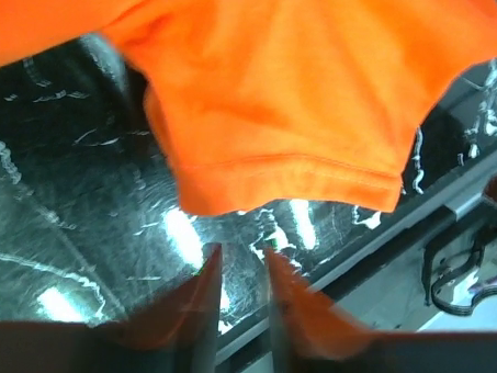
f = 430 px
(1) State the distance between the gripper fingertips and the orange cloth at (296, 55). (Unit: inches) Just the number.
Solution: 2.9
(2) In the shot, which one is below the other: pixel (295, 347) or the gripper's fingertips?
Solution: pixel (295, 347)
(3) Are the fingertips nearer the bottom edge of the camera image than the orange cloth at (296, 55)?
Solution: yes
